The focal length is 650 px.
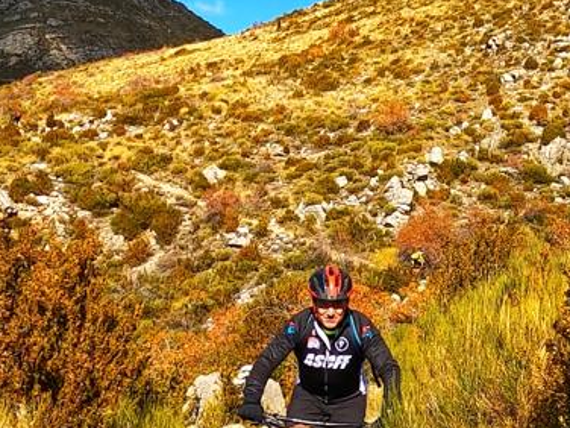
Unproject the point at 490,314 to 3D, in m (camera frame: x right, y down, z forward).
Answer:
(2.17, 1.07, 6.64)

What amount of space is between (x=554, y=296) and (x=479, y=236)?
3.79 m

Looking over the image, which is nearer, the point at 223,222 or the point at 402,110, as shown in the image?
the point at 223,222

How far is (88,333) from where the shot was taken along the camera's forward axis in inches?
268

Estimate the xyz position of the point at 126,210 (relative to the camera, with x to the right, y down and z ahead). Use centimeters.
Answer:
(-368, -3, 1827)

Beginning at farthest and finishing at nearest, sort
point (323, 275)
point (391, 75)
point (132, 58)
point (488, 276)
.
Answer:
point (132, 58) > point (391, 75) > point (488, 276) > point (323, 275)

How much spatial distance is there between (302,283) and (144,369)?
208 inches

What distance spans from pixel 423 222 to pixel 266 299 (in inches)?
160

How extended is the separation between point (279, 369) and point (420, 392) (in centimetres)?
228

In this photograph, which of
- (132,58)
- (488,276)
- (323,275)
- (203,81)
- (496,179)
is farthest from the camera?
(132,58)

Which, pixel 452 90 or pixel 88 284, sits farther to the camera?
pixel 452 90

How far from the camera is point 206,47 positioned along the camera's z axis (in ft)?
132

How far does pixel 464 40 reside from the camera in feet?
85.9

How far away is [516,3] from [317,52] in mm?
9149

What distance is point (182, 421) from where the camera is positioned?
7.08 metres

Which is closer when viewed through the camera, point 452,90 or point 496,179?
point 496,179

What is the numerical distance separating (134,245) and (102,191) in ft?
9.99

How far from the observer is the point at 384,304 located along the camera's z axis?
35.2ft

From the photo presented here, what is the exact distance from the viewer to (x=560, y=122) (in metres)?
17.0

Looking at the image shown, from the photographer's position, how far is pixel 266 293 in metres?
12.8

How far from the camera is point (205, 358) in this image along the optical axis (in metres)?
9.81

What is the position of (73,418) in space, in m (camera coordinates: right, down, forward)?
(-1.68, 1.73, 6.11)

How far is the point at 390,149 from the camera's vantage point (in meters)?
18.6
